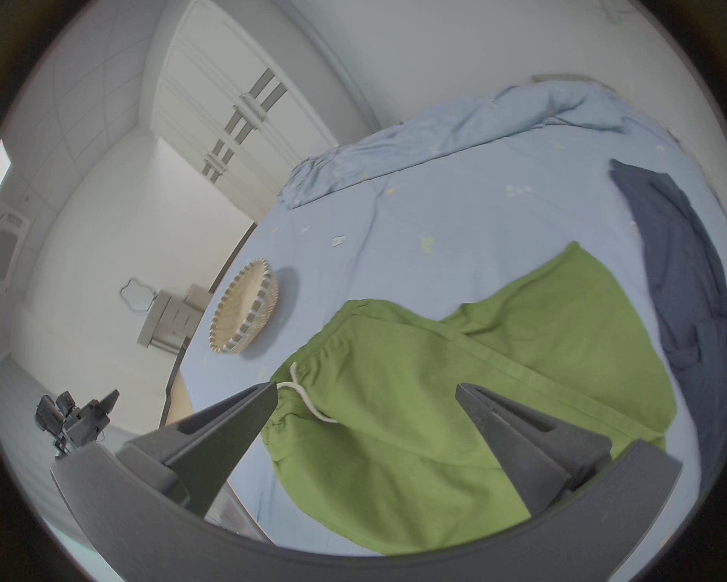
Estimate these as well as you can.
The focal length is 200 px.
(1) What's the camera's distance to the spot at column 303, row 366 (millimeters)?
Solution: 288 mm
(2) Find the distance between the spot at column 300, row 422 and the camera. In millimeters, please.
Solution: 208 mm
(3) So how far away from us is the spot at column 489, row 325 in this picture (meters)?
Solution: 0.200 m
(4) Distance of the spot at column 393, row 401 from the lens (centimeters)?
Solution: 20.1 cm
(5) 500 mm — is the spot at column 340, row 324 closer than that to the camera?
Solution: yep
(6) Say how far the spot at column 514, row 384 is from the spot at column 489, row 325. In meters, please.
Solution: 0.071 m
